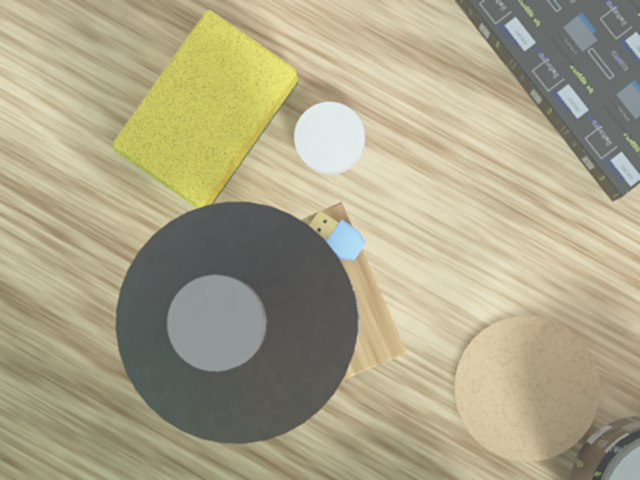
How far is the surface at column 198, row 117 to the coaster at column 527, row 388? Round it. -> The distance is about 26 centimeters.
I need to know which of the plug at column 339, row 236 and the surface at column 545, row 340 is farther from the camera. -> Farther: the surface at column 545, row 340
From this vantage point, how far off is the surface at column 639, row 465? Round it. -> Estimated at 85 centimeters.
